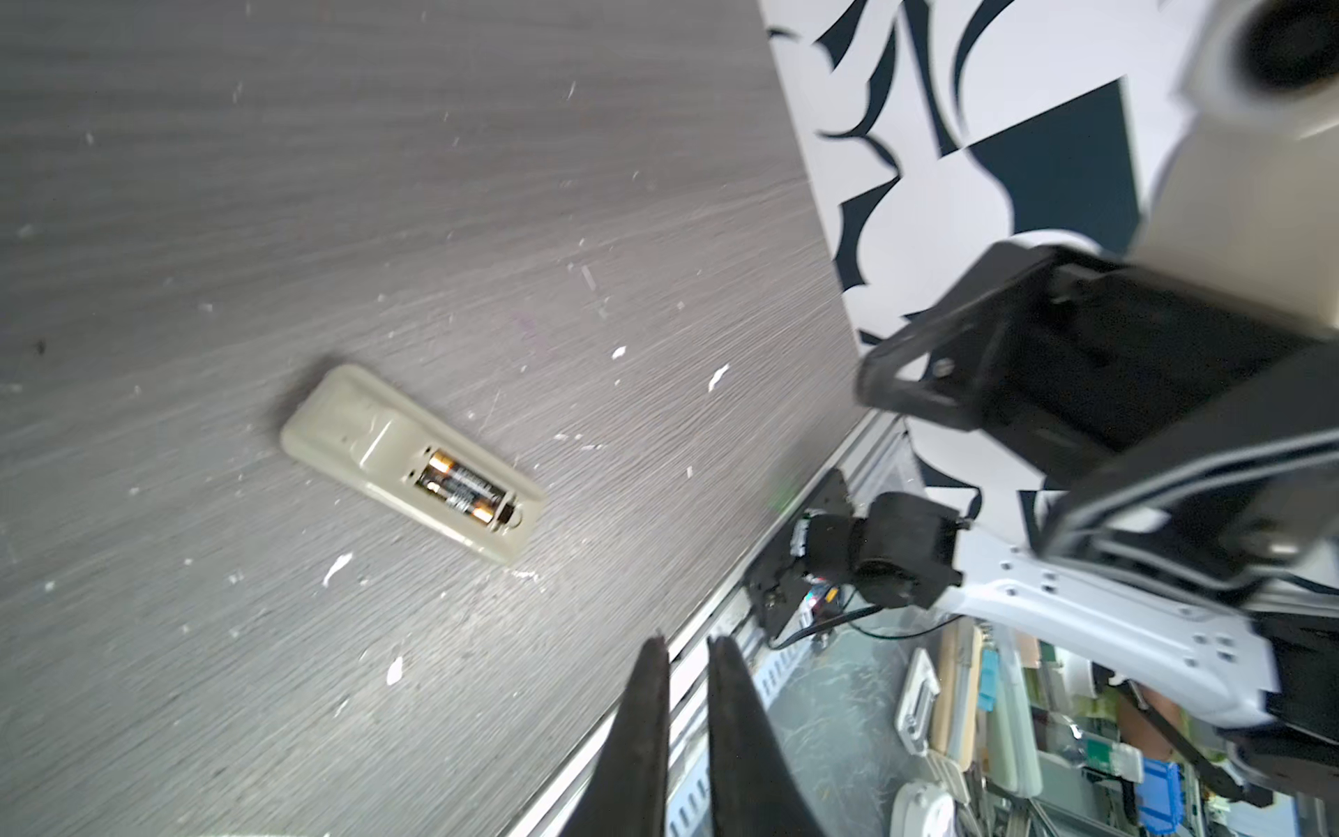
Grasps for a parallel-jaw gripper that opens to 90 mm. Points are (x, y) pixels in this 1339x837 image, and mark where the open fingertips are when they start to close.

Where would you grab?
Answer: [[387, 534], [464, 418]]

